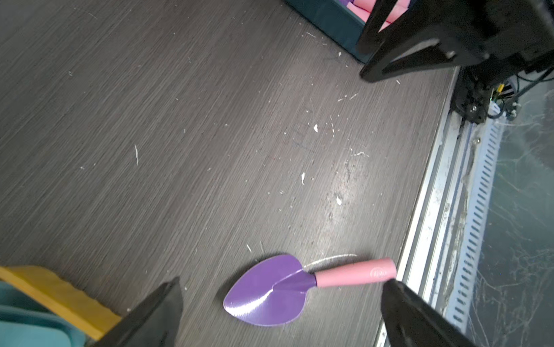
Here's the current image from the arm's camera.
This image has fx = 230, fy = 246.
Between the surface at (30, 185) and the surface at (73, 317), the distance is 15.4cm.
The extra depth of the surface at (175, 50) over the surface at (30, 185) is 6.4cm.
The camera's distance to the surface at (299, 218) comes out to 30.5cm.
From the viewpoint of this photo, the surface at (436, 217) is 35.4cm away.
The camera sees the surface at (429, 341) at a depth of 6.5cm.
